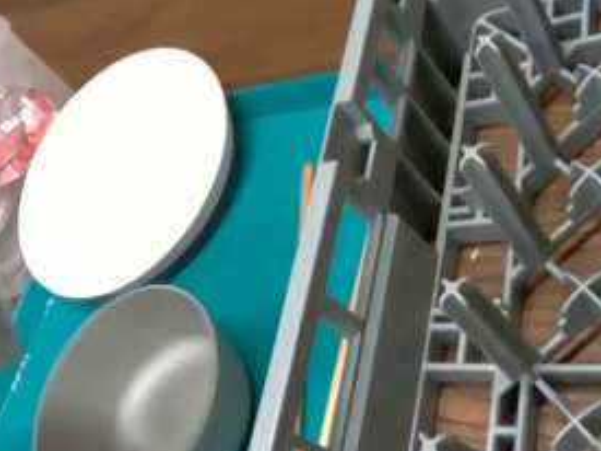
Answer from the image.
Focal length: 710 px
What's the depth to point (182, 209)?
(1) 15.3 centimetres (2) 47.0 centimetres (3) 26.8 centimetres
2
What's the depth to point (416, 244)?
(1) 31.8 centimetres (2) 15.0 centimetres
1
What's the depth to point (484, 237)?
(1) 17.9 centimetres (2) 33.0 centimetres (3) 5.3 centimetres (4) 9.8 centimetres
2
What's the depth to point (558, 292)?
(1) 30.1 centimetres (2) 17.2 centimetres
1
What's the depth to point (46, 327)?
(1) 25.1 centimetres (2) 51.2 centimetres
2
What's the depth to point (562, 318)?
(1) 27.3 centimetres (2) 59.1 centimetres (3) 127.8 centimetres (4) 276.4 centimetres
1
